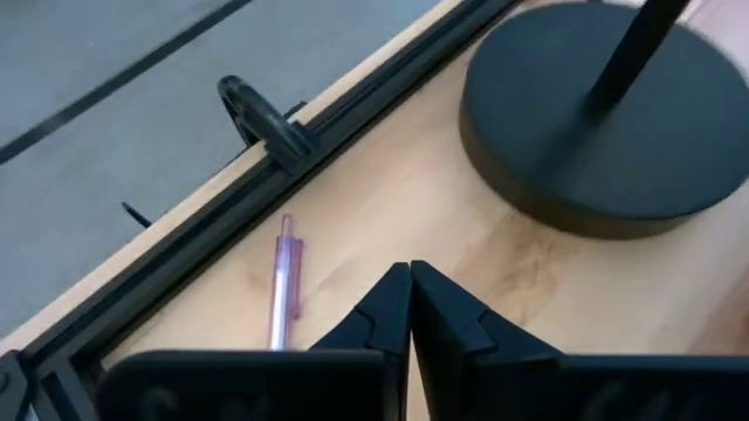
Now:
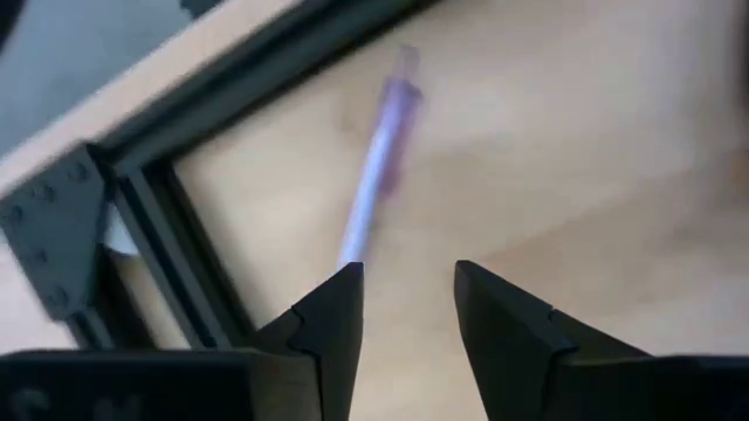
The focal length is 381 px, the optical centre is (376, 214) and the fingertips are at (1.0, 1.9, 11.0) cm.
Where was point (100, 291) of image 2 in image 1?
out of view
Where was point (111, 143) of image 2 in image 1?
[36, 348]
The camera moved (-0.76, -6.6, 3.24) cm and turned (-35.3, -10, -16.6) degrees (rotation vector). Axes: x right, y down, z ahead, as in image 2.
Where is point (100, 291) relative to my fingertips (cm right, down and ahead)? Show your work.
Match in image 1: out of view, so can't triangulate
Estimated depth ≈ 16.5 cm
Right of the camera ≈ -12.2 cm
Down from the camera ≈ 3.4 cm
From the fingertips = (right, down, depth) - fingertips = (-12.2, 3.4, 16.5) - (1.0, 1.9, 11.0) = (-13.2, 1.5, 5.5) cm
Is that point where the fingertips would close? no
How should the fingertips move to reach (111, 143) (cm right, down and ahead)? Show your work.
Match in image 1: (36, 348)
Lens distortion: small
With the camera's turn undone = (36, 348) rotated by (35.3, 10, 16.6) degrees = (138, 19)
Shift in y = 19 - 143 = -124 px
Pixels from centre = 19 - 214 = -195 px
Depth = (focal length × move down - pixels from centre × move ahead) / shift = (381 × (-6.6) - (-195) × 3.24) / (-124) = (-2514.6 - (-631.8)) / (-124) = -1882.8 / (-124) = 15.2 cm
Right of the camera = (x - centre x) × depth / focal length = (111 - 376) × 15.2 / 381 = -10.6 cm
Down from the camera = (y - centre y) × depth / focal length = (143 - 214) × 15.2 / 381 = -2.8 cm
From the fingertips = (right, down, depth) - fingertips = (-10.6, -2.8, 15.2) - (1.0, 1.9, 11.0) = (-11.6, -4.7, 4.2) cm
Is that point where the fingertips would close? no
